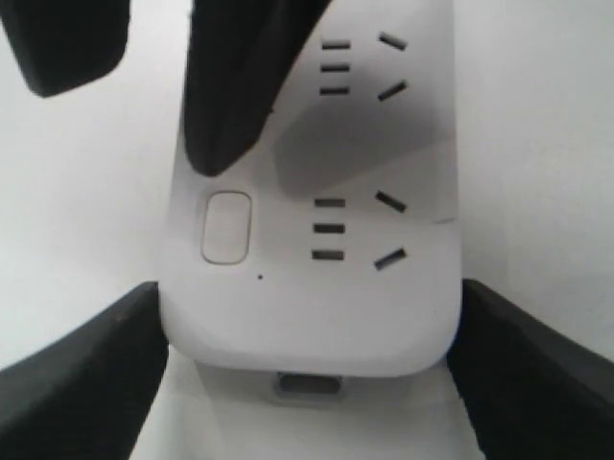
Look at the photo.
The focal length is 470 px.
(1) sideways move needed to align with the switch at (228, 208) in centimetres? Answer in JSON. Positive means left.
Solution: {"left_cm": 2.1}
(2) Which one, up or down in the camera frame, makes the tool point straight at the switch at (228, 208)? Answer in JSON.
Solution: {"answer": "up"}
(3) remaining fingertip advance to the switch at (228, 208) in centimetres? Answer in JSON.
Solution: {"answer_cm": 0.9}
